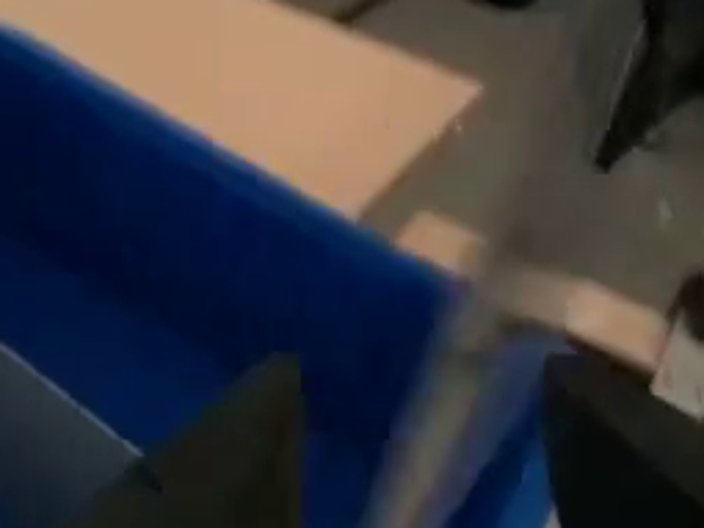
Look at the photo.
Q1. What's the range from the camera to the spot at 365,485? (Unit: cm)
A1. 68.0cm.

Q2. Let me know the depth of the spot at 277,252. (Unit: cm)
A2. 65.3cm.

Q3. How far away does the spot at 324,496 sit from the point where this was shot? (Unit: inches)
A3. 26.3in.

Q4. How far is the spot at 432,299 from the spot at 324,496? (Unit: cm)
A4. 17.7cm.

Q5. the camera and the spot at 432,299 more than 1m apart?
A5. No.

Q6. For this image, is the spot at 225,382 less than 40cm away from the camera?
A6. No.

